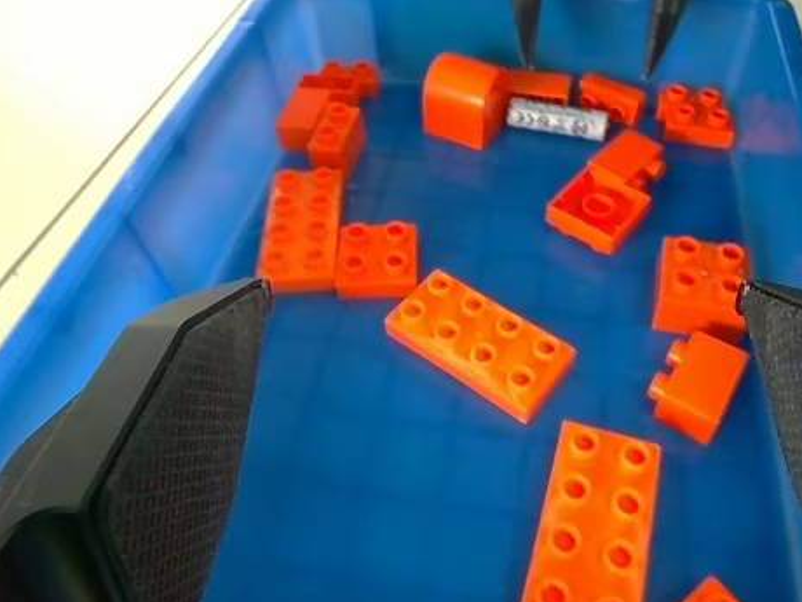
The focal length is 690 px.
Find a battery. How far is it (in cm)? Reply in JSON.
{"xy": [557, 123], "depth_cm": 30.5}
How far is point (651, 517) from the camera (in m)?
0.19
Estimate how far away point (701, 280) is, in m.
0.23
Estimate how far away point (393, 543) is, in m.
0.20
